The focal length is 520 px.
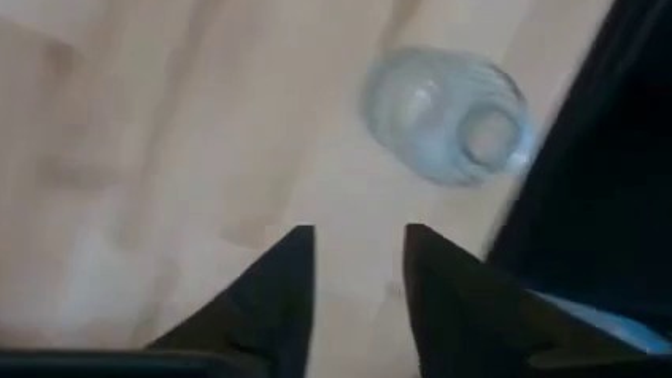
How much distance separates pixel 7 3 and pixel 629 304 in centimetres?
42.7

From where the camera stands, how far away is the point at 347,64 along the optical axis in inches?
11.03

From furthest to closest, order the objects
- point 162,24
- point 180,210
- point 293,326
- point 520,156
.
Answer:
point 520,156
point 180,210
point 162,24
point 293,326

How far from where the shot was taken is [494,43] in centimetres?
29.7

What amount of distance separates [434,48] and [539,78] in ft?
0.235

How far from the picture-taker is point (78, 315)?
291mm

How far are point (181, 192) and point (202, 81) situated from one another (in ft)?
0.205

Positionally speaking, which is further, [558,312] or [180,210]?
[180,210]

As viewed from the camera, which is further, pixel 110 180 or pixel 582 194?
pixel 582 194

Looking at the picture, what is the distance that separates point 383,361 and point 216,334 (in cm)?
31.0

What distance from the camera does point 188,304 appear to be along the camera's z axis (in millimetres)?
304

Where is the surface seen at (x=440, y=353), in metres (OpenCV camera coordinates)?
(0.017, 0.026, 0.085)

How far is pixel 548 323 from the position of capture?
67 mm

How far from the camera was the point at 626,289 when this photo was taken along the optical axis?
0.371 m

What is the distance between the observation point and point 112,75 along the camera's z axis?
253mm

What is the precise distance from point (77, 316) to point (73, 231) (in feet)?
0.173

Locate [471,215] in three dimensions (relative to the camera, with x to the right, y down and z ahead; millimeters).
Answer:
(85, 16, 331)

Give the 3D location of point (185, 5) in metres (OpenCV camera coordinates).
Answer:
(-0.076, -0.092, 0.251)

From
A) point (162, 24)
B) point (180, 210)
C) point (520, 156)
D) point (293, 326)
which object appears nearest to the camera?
point (293, 326)

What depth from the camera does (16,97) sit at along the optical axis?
246 millimetres

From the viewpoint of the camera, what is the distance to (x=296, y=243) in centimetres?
9.4

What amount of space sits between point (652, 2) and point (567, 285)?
188 millimetres
